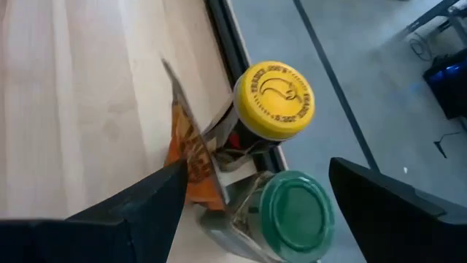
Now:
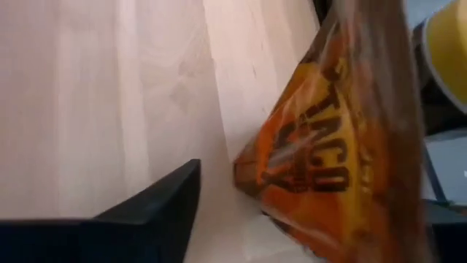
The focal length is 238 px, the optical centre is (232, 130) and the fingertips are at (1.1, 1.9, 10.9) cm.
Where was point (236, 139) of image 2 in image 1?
[155, 155]
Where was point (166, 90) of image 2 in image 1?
[99, 126]
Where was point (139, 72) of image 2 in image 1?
[75, 113]
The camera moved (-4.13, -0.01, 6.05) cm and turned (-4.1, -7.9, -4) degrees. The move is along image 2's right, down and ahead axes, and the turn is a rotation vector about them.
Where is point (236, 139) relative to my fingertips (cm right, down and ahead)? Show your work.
In image 1: (155, 155)
Lens distortion: small
Without the rotation = (155, 155) rotated by (4.1, 7.9, 4) degrees = (189, 133)
Disparity in x = 189 - 236 = -47 px
Pixels from centre = 189 - 232 = -43 px
Depth = (focal length * move right - pixels from centre * move ahead) / disparity = (238 * (-4.13) - (-43) * 6.05) / (-47) = (-982.94 - (-260.15)) / (-47) = -722.79 / (-47) = 15.4 cm
Right of the camera = (x - centre x) * depth / focal length = (236 - 232) * 15.4 / 238 = 0.3 cm
Down from the camera = (y - centre y) * depth / focal length = (139 - 130) * 15.4 / 238 = 0.6 cm
From the fingertips = (right, down, depth) - fingertips = (0.3, 0.6, 15.4) - (1.1, 1.9, 10.9) = (-0.8, -1.3, 4.5) cm
Is that point where the fingertips would close? no
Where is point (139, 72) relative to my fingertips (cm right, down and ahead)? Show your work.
In image 1: (75, 113)
Lens distortion: small
Without the rotation = (75, 113) rotated by (4.1, 7.9, 4) degrees = (119, 89)
Disparity in x = 119 - 139 = -20 px
Pixels from centre = 119 - 232 = -113 px
Depth = (focal length * move right - pixels from centre * move ahead) / disparity = (238 * (-4.13) - (-113) * 6.05) / (-20) = (-982.94 - (-683.65)) / (-20) = -299.29 / (-20) = 15.0 cm
Right of the camera = (x - centre x) * depth / focal length = (139 - 232) * 15.0 / 238 = -5.9 cm
Down from the camera = (y - centre y) * depth / focal length = (72 - 130) * 15.0 / 238 = -3.7 cm
From the fingertips = (right, down, depth) - fingertips = (-5.9, -3.7, 15.0) - (1.1, 1.9, 10.9) = (-7.0, -5.6, 4.1) cm
Is that point where the fingertips would close? no
